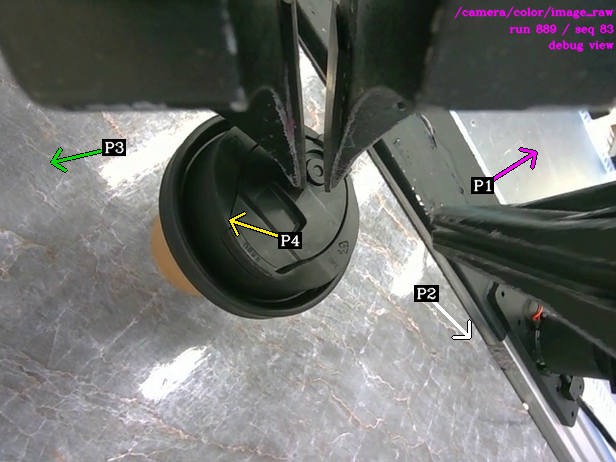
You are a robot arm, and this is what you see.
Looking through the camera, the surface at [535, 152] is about 511 millimeters away.
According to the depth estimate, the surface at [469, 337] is 365 millimeters from the camera.
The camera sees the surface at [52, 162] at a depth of 196 millimeters.
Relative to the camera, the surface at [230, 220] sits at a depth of 129 millimeters.
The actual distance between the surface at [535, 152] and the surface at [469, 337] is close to 299 millimeters.
